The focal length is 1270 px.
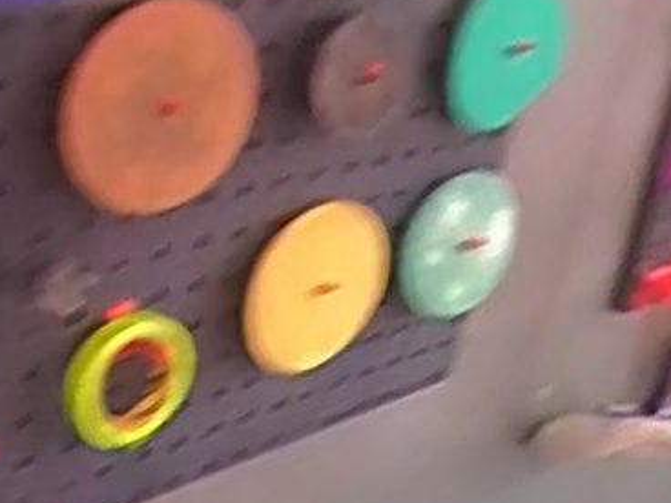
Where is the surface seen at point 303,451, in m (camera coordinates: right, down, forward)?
(-0.029, 0.179, 1.138)

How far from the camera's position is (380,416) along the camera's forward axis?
1197 millimetres

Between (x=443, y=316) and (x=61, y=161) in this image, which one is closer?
(x=61, y=161)

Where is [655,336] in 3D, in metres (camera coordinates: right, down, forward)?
(0.373, 0.099, 1.518)

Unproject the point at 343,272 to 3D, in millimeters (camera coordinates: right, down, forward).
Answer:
(6, 17, 1006)

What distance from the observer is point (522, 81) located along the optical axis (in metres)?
1.083

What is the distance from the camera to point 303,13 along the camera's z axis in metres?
0.923

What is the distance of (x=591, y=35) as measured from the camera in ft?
4.162

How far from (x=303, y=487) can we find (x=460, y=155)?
1.080 ft

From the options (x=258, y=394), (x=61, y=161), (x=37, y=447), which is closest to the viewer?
(x=61, y=161)

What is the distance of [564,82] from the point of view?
1279 millimetres

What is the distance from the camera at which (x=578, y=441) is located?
140.6 centimetres

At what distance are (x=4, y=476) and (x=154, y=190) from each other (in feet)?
0.783

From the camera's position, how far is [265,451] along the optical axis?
3.615ft

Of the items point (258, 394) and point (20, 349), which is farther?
point (258, 394)

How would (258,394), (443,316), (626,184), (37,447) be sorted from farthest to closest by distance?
(626,184), (443,316), (258,394), (37,447)

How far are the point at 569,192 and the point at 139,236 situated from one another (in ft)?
2.031

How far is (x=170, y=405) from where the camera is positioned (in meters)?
0.952

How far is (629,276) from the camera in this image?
1481 millimetres

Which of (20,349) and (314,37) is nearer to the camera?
(20,349)

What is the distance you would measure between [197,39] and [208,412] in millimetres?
350

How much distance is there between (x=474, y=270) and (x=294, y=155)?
0.927 feet

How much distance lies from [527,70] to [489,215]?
0.444 ft
